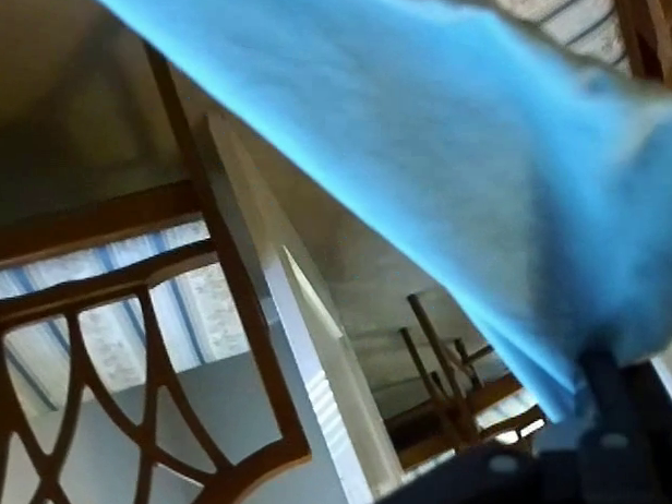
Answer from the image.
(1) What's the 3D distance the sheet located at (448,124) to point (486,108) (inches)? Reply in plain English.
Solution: The real-world distance between the sheet located at (448,124) and point (486,108) is approximately 0.3 inches.
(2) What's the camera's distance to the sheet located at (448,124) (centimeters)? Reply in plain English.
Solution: The sheet located at (448,124) appears at a camera distance of 15.7 centimeters.
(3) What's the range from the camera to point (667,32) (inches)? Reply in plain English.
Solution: Relative to the camera, point (667,32) sits at a depth of 40.8 inches.
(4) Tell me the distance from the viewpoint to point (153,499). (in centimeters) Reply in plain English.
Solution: Point (153,499) has a depth from the camera of 102.4 centimeters.
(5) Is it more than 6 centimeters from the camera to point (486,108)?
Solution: Yes
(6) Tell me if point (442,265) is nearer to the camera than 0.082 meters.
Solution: No
